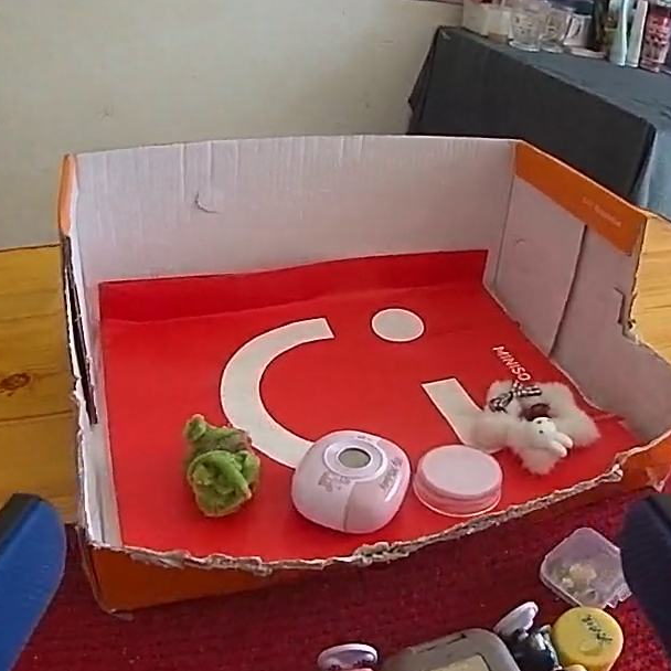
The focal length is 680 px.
- Does a 5 centimetres opening suffice to grasp the green plush at (220, 458) across its width? True or false?
- True.
